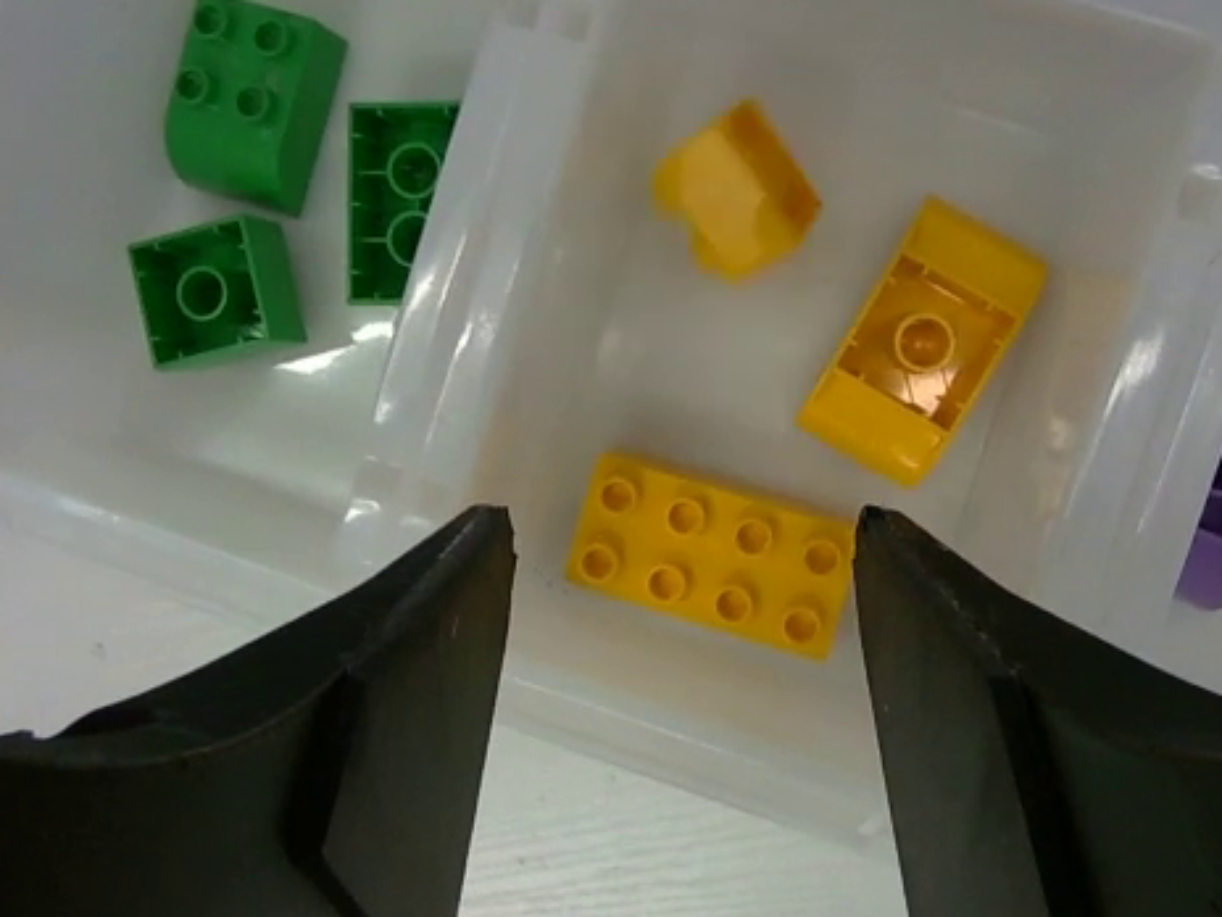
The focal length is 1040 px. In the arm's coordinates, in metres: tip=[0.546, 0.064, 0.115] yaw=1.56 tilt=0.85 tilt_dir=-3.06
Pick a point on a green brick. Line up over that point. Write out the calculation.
Green brick: at (256, 75)
Where the gripper would land: (732, 465)
Offset right in the picture ≈ -0.111 m
Offset up in the picture ≈ 0.094 m
Picture right, in the arm's axes = (cos(yaw), sin(yaw)) = (cos(1.56), sin(1.56)) = (0.011, 1.000)
Picture up, in the arm's axes = (-sin(yaw), cos(yaw)) = (-1.000, 0.011)
Move = offset right × picture right + offset up × picture up = -0.111 × (0.011, 1.000) + 0.094 × (-1.000, 0.011) = (-0.095, -0.110) m
Target = tip + move = (0.546, 0.064) + (-0.095, -0.110) = (0.451, -0.046) m
Length of the move = √((-0.095)² + (-0.110)²) = 0.145 m
Lined up to begin with (within 0.02 m)? 0.145 ≥ 0.02, so no
